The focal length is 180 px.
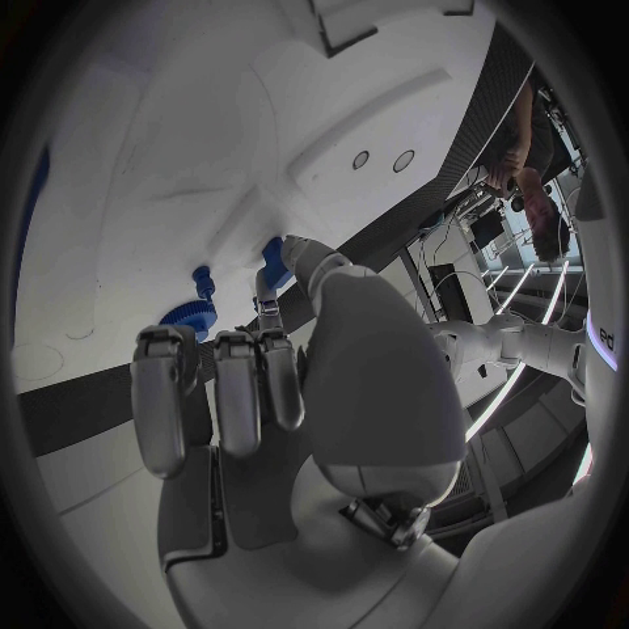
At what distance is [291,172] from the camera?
87 mm

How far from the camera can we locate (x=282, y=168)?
85 mm

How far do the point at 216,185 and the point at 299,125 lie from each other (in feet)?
0.15

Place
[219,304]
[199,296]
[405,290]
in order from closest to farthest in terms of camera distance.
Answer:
[199,296] < [219,304] < [405,290]

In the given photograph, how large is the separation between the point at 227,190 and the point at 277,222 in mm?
42

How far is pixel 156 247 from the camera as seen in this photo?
74mm

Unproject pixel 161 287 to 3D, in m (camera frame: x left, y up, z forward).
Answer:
(0.106, 0.015, 0.101)

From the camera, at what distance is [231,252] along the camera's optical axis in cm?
11.1

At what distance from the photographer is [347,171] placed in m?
0.10

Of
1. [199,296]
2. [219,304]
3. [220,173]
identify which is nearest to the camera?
[220,173]

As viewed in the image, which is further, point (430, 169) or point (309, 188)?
point (430, 169)

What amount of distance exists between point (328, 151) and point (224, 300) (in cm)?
15.8

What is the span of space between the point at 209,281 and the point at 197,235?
0.111 feet

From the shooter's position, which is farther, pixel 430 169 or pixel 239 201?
pixel 430 169

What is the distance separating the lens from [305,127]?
0.07 metres

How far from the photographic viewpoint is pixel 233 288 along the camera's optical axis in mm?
173

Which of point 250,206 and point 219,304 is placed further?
point 219,304

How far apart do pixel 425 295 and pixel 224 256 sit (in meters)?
0.87

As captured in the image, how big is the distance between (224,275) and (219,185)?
0.266 feet

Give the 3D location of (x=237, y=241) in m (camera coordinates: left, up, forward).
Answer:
(0.047, 0.038, 0.107)

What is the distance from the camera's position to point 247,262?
13.7 cm

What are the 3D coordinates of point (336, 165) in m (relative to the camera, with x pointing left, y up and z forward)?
(-0.016, 0.071, 0.091)

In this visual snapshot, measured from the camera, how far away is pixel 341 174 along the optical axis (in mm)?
101
